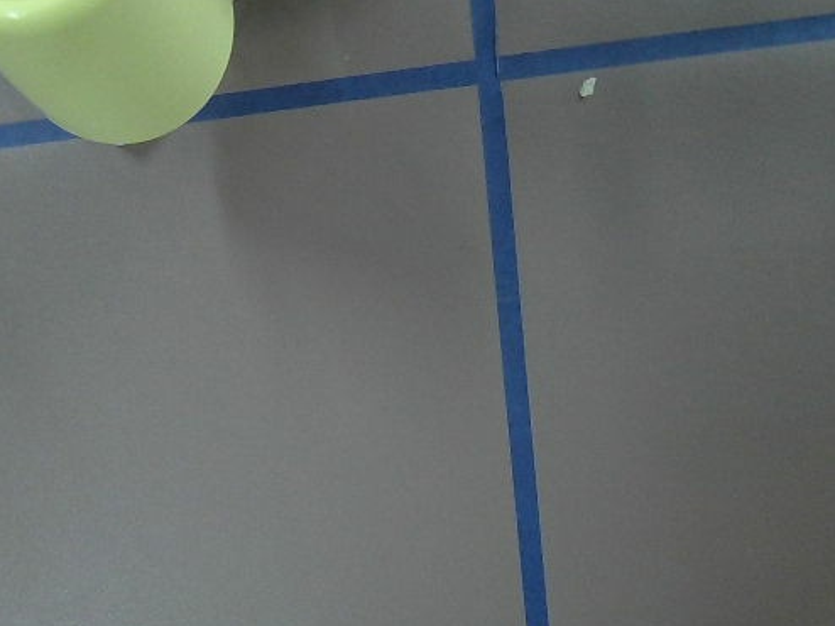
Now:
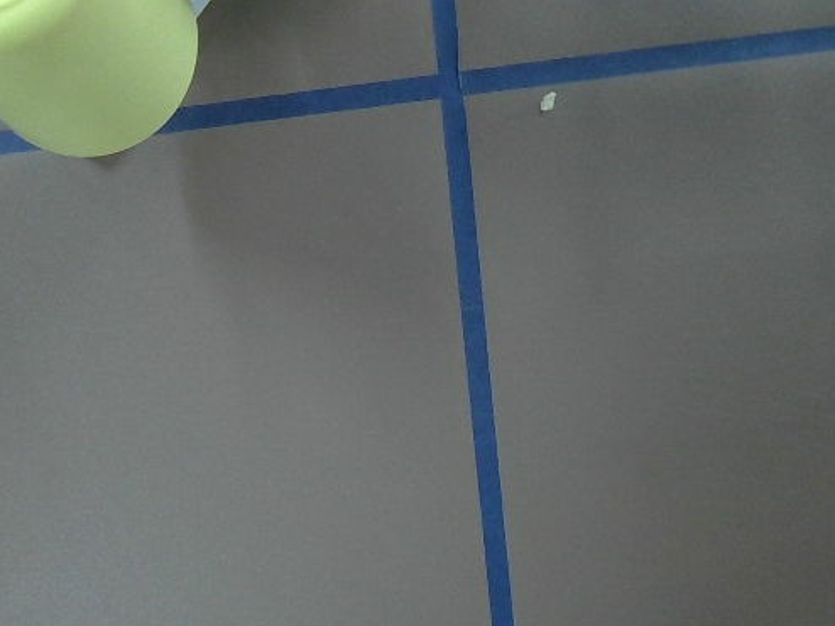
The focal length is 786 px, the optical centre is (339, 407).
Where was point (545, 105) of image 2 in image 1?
[584, 91]
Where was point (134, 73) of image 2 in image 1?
[171, 57]
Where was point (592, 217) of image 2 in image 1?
[632, 205]
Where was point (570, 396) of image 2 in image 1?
[608, 389]
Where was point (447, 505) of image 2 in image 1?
[481, 498]
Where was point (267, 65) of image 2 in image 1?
[301, 51]
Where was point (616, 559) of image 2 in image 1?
[654, 555]
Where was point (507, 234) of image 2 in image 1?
[545, 223]
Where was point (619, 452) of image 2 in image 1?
[658, 446]
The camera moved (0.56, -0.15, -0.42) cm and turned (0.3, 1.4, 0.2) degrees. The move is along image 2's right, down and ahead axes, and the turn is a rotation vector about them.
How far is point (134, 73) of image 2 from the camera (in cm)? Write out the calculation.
Match in image 1: (171, 57)
Lens distortion: small
Corrected for the turn = (171, 57) rotated by (-0.3, -1.4, -0.2) degrees = (150, 61)
Disparity in x = 150 - 134 = 16 px
Pixels from centre = 150 - 339 = -189 px
Depth = (focal length · move right - pixels from centre · move ahead) / disparity = (786 · 0.56 - (-189) · (-0.42)) / 16 = (440.16 - 79.38) / 16 = 360.78 / 16 = 22.5 cm
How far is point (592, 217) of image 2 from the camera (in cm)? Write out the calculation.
Match in image 1: (632, 205)
Lens distortion: small
Corrected for the turn = (632, 205) rotated by (-0.3, -1.4, -0.2) degrees = (609, 210)
Disparity in x = 609 - 592 = 17 px
Pixels from centre = 609 - 339 = 270 px
Depth = (focal length · move right - pixels from centre · move ahead) / disparity = (786 · 0.56 - 270 · (-0.42)) / 17 = (440.16 - (-113.4)) / 17 = 553.56 / 17 = 32.6 cm
